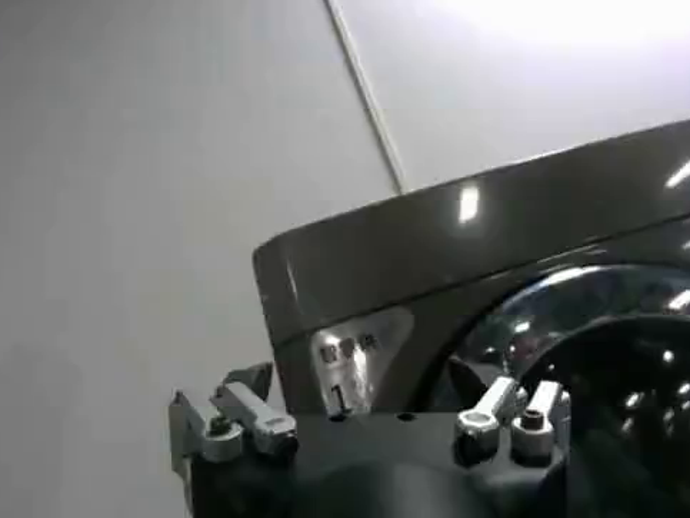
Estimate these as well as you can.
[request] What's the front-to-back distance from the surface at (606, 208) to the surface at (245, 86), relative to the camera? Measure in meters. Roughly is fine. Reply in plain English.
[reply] Relative to the surface at (606, 208), the surface at (245, 86) is further back by 1.1 m.
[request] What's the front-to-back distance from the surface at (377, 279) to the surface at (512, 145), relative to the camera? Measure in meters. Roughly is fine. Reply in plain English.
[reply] Relative to the surface at (377, 279), the surface at (512, 145) is further back by 1.0 m.
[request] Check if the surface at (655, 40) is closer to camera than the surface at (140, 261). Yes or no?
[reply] No.
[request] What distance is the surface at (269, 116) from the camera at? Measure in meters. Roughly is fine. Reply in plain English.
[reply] The surface at (269, 116) is at a depth of 1.6 m.
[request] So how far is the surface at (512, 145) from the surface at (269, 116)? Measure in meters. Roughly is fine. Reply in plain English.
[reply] Straight-line distance, the surface at (512, 145) to the surface at (269, 116): 0.8 m.
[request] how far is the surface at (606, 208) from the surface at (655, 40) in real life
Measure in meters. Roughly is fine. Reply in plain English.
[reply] The 3D distance between the surface at (655, 40) and the surface at (606, 208) comes to 1.6 m.
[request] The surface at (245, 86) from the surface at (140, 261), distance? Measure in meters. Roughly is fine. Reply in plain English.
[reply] The vector from the surface at (245, 86) to the surface at (140, 261) has a length of 0.7 m.
